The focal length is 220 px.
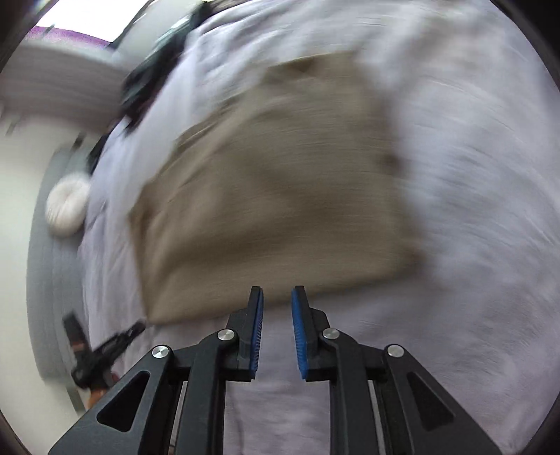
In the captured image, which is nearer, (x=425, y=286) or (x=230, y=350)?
(x=230, y=350)

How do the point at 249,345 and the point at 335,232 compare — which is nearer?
the point at 249,345

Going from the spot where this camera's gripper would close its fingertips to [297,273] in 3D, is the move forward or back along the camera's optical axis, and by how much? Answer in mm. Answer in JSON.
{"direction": "forward", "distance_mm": 43}

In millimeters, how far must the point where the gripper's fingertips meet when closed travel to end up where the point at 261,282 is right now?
63

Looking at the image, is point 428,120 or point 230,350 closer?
point 230,350

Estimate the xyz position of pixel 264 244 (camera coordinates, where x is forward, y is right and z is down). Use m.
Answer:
(0.195, -0.010, 0.007)

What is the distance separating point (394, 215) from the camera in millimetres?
133

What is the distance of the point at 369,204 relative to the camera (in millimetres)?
146

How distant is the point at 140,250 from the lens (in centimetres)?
35.3

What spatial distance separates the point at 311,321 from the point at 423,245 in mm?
95

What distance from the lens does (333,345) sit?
71 mm

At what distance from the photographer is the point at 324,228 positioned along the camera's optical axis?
0.540 ft

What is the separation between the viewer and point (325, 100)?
0.575ft

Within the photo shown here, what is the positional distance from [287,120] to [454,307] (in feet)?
0.730

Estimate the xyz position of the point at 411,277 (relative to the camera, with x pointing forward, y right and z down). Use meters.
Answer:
(0.122, 0.091, 0.026)

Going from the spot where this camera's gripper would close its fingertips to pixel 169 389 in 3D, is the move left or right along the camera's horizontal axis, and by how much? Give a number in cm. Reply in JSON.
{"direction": "left", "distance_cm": 3.9}

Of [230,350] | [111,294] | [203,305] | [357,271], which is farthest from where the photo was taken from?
[111,294]

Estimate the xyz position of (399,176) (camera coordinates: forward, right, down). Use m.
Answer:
(0.134, 0.090, -0.045)

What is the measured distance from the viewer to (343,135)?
16.3cm

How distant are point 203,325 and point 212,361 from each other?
0.185m

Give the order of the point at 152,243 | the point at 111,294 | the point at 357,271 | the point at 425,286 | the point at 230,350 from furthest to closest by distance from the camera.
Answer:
the point at 111,294 > the point at 152,243 > the point at 357,271 > the point at 425,286 > the point at 230,350

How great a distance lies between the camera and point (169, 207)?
311 millimetres

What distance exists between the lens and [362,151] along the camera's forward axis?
0.153 metres

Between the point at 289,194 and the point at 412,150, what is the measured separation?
11.3 centimetres

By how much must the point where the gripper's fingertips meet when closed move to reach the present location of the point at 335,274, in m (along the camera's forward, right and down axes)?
(0.025, 0.043, -0.009)

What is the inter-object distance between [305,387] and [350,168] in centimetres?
18.6

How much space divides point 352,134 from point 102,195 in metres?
1.107
